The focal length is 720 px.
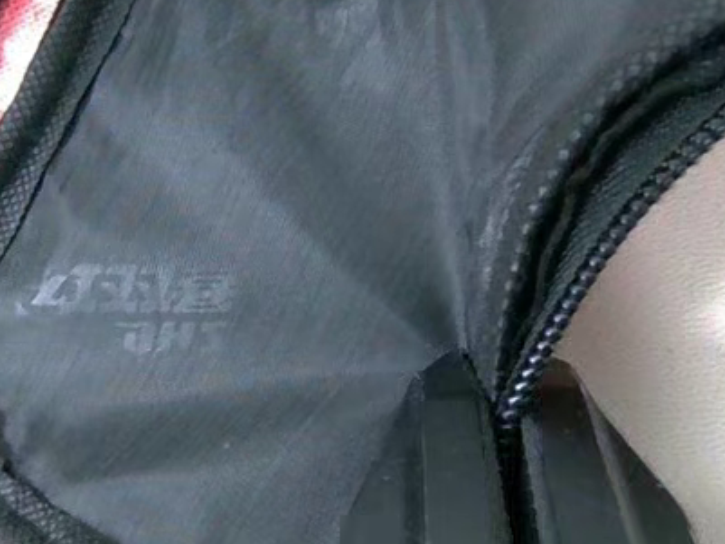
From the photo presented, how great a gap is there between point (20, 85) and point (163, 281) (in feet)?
0.178

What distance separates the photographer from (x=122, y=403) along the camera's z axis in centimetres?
12.4

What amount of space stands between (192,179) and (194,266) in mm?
15

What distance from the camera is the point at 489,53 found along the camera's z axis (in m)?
0.105

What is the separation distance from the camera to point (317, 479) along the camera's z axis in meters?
0.106

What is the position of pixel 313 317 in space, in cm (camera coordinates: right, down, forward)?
(-0.7, 0.7, 11.2)

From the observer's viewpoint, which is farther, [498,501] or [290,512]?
[290,512]

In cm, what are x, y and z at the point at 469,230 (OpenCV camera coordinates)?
(1.5, -0.6, 10.0)

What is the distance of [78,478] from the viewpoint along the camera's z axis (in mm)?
126

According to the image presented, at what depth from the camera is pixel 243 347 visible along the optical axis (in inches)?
4.58

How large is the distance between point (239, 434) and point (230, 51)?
0.219 feet

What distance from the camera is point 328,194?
115mm

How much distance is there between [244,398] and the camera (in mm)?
114

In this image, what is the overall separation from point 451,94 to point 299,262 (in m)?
0.035

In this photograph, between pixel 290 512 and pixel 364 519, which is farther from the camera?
pixel 290 512

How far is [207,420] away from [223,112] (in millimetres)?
52

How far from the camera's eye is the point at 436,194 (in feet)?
0.348

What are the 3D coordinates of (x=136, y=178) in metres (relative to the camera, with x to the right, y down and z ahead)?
(-0.040, -0.017, 0.132)

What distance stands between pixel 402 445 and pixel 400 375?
34 millimetres

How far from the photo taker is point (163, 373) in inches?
4.78
